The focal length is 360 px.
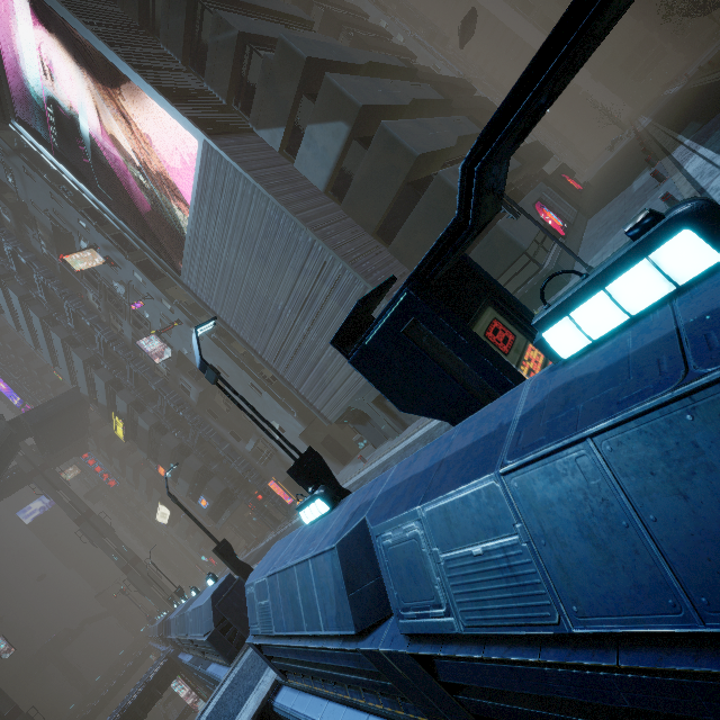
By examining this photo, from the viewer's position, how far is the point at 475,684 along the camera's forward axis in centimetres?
287

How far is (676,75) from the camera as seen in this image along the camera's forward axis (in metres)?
56.6

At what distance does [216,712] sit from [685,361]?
13.5 meters

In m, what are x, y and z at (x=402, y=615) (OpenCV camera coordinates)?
(0.39, 2.35, 3.31)

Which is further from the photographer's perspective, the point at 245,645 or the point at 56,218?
the point at 56,218

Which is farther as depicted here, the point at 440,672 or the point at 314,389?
the point at 314,389

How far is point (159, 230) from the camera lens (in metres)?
25.0

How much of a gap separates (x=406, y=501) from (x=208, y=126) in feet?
58.8

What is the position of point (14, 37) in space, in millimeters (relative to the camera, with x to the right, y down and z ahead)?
(-30960, -28846, 32219)

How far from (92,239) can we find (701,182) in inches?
1371

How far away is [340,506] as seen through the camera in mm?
5902

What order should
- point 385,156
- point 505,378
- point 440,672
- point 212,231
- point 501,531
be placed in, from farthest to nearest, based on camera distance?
point 212,231, point 385,156, point 505,378, point 440,672, point 501,531

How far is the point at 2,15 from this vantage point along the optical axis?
32.7m

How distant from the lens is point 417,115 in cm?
2003

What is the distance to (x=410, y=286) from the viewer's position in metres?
4.09

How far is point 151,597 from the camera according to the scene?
4688 cm

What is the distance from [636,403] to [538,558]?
111 cm

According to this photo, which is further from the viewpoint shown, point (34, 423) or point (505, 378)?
point (34, 423)

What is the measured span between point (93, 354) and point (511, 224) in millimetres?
37270

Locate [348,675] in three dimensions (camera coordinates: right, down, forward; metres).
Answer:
(-0.16, 4.20, 4.79)

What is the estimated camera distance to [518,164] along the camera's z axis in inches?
812

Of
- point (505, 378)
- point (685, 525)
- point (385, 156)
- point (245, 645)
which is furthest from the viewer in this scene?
point (385, 156)

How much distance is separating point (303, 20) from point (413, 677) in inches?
1141
